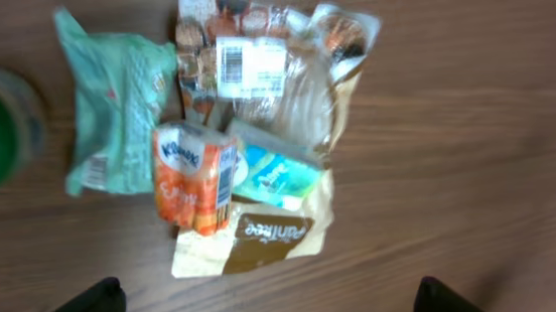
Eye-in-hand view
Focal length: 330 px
### Measure the width of the snack bag at pixel (x=193, y=151) from the image.
A. 53 mm
B. 105 mm
C. 27 mm
A. 53 mm

